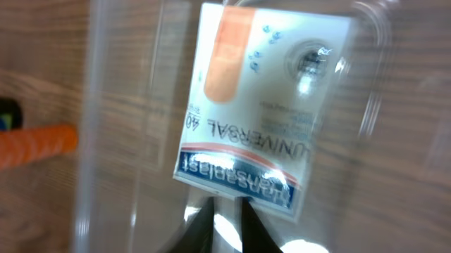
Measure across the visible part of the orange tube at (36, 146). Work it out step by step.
Real size ≈ 2.6 cm
Edge pixels: (34, 128), (39, 159)
Size in the image = √((39 - 34)² + (159 - 128)²) = 31 px
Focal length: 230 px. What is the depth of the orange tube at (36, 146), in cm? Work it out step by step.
Distance from the camera = focal length · real size / size in the image = 230 · 2.6 / 31 = 19.3 cm
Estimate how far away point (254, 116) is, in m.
0.131
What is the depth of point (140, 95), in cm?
19.3
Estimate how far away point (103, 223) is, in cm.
22.2
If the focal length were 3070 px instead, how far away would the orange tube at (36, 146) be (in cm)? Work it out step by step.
Distance from the camera = focal length · real size / size in the image = 3070 · 2.6 / 31 = 257.5 cm
